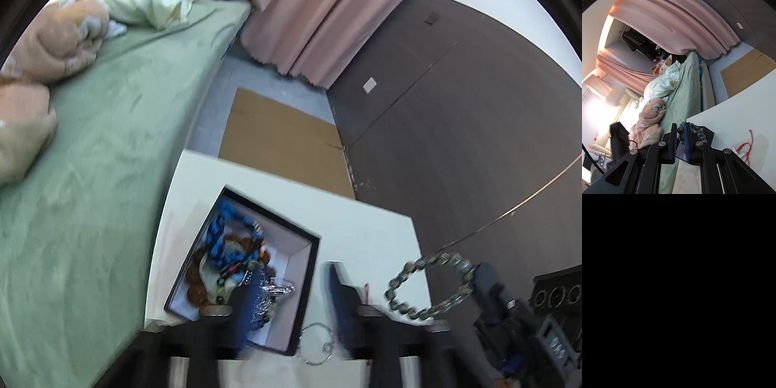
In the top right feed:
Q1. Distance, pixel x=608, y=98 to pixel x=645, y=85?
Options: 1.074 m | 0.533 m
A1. 1.074 m

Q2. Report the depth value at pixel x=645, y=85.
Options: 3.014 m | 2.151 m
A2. 2.151 m

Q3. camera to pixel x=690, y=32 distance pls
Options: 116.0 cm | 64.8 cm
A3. 116.0 cm

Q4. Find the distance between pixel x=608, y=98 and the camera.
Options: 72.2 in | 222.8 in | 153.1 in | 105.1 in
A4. 72.2 in

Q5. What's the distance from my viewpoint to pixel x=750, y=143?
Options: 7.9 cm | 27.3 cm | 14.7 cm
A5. 14.7 cm

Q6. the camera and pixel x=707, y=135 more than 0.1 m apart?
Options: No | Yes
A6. Yes

